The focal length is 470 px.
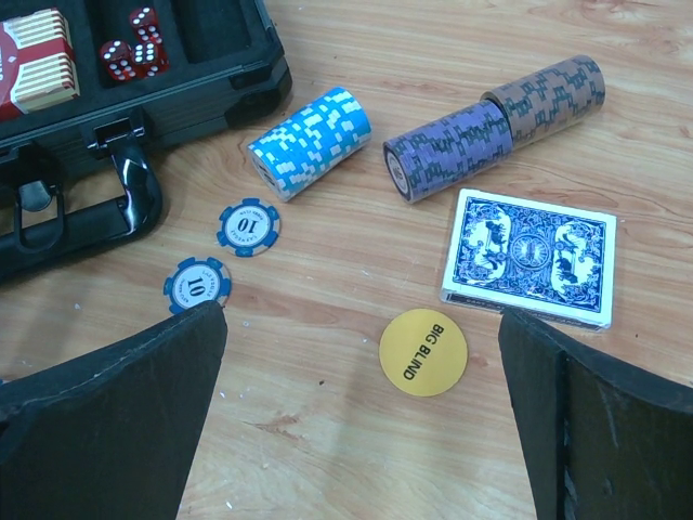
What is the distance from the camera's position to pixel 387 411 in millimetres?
245

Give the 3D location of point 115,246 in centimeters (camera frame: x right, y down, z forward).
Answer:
(-14.3, -0.8, 29.9)

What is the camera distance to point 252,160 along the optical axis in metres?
0.288

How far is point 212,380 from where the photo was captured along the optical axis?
143 millimetres

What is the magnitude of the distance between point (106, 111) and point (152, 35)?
0.220 ft

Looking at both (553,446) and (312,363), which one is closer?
(553,446)

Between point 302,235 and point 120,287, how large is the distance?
0.113 meters

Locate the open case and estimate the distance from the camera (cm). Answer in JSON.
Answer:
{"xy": [239, 88], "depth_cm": 28.7}

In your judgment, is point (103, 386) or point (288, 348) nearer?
point (103, 386)

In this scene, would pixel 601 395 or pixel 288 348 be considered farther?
pixel 288 348

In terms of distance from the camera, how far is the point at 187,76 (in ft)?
0.908

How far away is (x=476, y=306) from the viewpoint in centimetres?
25.9

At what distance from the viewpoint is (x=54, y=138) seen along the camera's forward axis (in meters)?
0.275

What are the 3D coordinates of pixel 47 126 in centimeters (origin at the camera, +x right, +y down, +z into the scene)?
(-16.9, -7.6, 27.3)

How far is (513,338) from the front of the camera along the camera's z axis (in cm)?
12.9

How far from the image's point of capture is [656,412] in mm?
61

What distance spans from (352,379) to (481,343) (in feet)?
0.242

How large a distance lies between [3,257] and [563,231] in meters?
0.322
